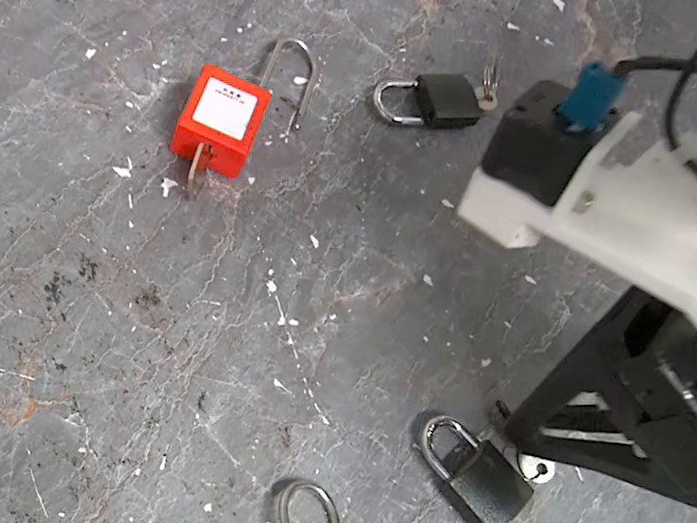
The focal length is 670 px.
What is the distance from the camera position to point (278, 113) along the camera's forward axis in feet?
1.310

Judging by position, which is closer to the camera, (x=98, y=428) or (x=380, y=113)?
(x=98, y=428)

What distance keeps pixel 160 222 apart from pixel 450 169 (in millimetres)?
175

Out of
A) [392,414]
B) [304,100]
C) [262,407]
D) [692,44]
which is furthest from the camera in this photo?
[692,44]

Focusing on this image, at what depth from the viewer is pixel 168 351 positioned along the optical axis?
0.990ft

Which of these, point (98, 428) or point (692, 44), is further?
point (692, 44)

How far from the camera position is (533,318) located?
0.400 metres

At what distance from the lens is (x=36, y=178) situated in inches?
12.40

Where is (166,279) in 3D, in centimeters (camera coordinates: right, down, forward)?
(-8.6, 0.7, 31.9)

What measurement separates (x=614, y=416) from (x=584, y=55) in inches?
12.04

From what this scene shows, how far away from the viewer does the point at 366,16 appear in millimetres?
466

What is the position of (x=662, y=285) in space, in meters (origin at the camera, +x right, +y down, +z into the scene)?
(0.095, 0.010, 0.269)

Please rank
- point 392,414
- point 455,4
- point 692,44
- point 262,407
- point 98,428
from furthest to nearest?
1. point 692,44
2. point 455,4
3. point 392,414
4. point 262,407
5. point 98,428

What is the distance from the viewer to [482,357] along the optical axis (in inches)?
14.73

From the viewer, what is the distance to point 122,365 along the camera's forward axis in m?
0.289

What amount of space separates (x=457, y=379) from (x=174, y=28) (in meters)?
0.239

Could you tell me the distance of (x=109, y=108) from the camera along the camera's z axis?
1.158 feet

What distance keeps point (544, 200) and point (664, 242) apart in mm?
38

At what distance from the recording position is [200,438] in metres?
0.289

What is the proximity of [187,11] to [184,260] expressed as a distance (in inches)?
6.30

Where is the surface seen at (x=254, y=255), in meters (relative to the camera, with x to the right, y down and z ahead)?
(-0.048, -0.003, 0.348)

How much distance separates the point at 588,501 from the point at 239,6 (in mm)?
312

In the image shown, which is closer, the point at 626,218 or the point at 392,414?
the point at 626,218
